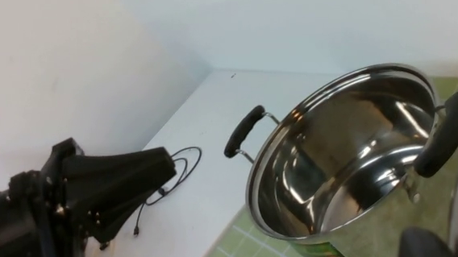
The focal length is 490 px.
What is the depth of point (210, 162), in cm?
100.1
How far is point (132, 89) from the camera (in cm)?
144.9
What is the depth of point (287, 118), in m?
0.619
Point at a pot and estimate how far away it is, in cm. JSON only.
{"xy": [355, 168], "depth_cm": 62.9}
